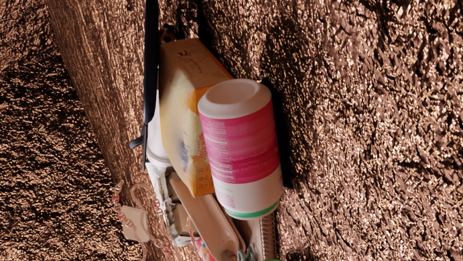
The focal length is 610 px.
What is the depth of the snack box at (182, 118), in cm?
93.7
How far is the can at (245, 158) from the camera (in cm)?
77.3
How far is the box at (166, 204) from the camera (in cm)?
117.2
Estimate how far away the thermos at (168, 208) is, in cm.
151.5
